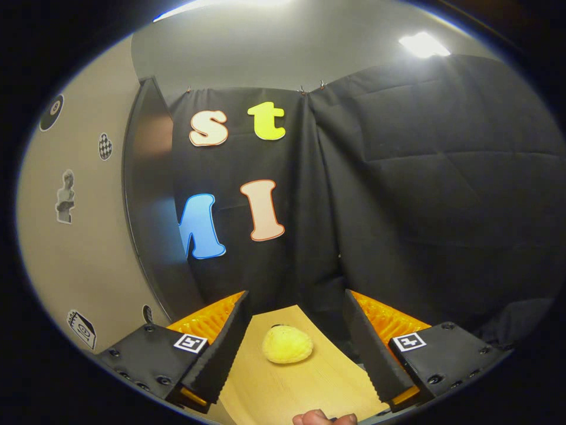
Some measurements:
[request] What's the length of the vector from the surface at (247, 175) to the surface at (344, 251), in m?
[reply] The 3D distance between the surface at (247, 175) and the surface at (344, 251) comes to 0.60 meters.
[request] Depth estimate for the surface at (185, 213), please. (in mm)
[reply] The surface at (185, 213) appears at a camera distance of 713 millimeters.
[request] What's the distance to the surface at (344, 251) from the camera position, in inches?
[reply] Relative to the camera, the surface at (344, 251) sits at a depth of 31 inches.
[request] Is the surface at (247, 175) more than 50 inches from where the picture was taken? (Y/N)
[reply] N
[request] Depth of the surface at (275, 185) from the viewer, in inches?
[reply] The z-distance from the camera to the surface at (275, 185) is 35 inches.
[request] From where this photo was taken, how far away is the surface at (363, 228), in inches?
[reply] From where the picture was taken, the surface at (363, 228) is about 29 inches away.
